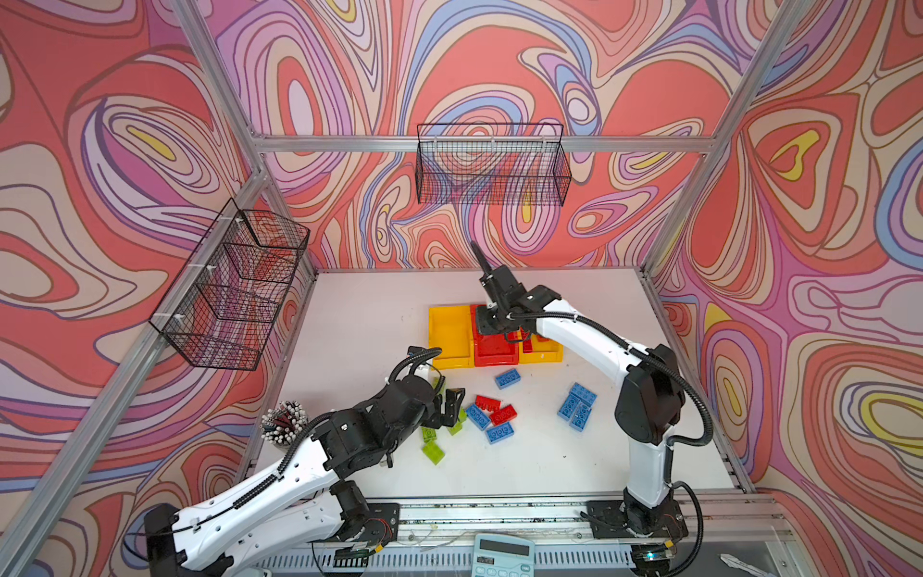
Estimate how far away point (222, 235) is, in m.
0.773
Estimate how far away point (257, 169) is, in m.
0.956
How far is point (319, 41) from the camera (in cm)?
78.3
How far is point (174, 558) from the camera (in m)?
0.393
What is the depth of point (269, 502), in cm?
43.7
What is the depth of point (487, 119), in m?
0.920
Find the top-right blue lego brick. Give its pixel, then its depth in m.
(579, 393), 0.926 m
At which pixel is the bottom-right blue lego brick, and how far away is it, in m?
(579, 419), 0.883 m
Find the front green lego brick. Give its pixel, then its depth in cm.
(436, 454), 82.6 cm
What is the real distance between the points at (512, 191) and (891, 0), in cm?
75.0
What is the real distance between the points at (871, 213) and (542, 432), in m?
0.730
